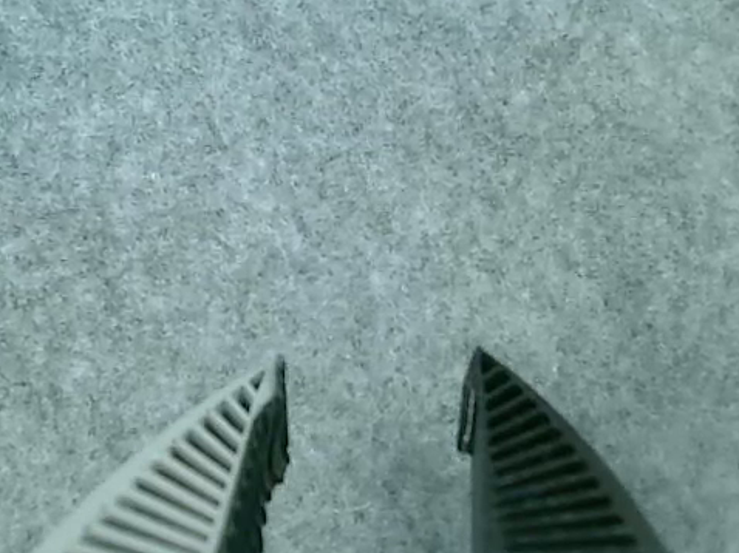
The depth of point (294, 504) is 20.5 centimetres.
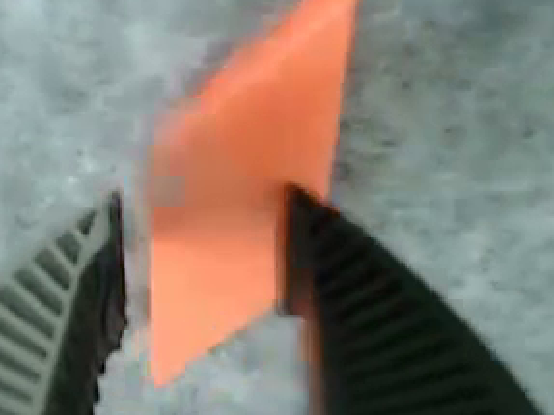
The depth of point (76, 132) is 12.5 centimetres.
